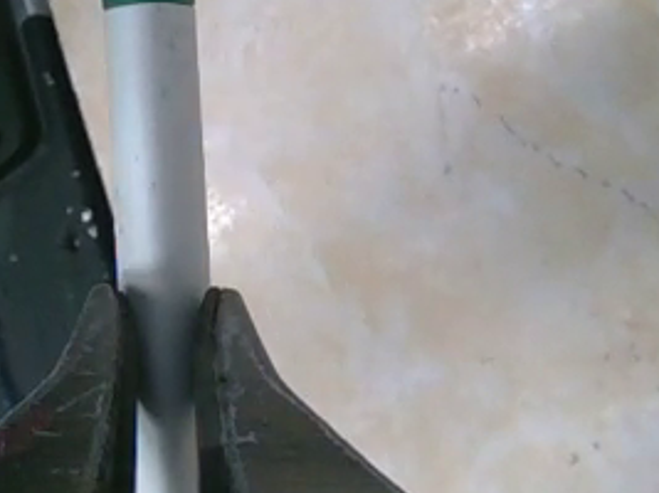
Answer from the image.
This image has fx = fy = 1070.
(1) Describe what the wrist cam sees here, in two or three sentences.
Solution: Two dark, scuffed gripper fingers at the bottom left are closed around a pale grey-white cylindrical object with a green band at its top. A dark object with light specks sits along the left edge. The rest of the view is a mottled cream and beige surface with shiny spots and a dashed line of dark marks at the upper right.
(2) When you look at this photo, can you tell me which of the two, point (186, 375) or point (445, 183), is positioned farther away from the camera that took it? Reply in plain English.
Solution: Point (445, 183) lies farther out.
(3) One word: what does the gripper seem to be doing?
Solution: grasping
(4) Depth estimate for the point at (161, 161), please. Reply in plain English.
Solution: The depth is 14.1 cm.
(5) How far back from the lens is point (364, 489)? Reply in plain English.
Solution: 8.4 cm, roughly.
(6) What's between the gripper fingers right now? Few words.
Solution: a pale grey-white cylinder
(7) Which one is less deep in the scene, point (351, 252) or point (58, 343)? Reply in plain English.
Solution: Point (351, 252) is the nearer one.
